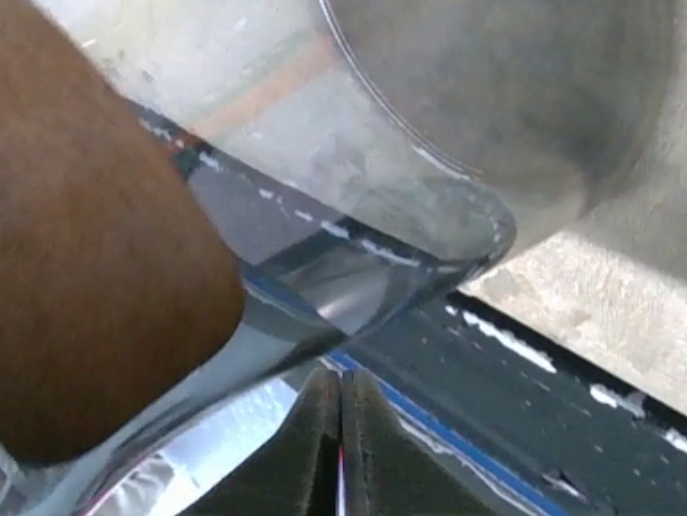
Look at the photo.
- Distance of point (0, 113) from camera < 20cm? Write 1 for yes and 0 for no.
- 1
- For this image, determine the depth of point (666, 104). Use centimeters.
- around 12.2cm
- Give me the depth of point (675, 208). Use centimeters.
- around 13.2cm
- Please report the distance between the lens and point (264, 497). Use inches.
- around 3.2in
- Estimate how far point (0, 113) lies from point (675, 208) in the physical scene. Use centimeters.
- around 10.6cm
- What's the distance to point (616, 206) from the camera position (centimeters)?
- around 14.2cm
